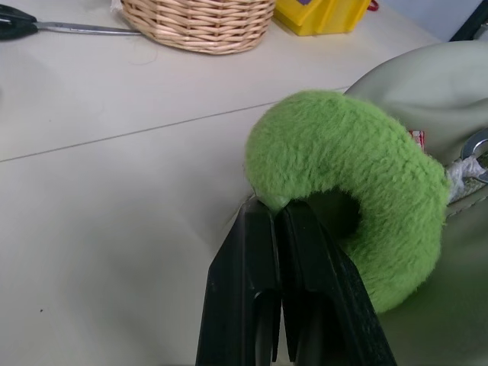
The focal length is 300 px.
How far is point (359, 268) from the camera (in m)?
0.08
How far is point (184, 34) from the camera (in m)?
0.33
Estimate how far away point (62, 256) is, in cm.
17.0
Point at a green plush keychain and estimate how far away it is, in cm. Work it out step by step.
Location: (351, 175)
Opposite edges: (273, 107), (435, 263)
Size in the image = √((435 - 273)² + (263 - 107)²) = 225 px
True size ≈ 6.0 cm
Distance from the camera = focal length × true size / size in the image = 300 × 6.0 / 225 = 8.0 cm
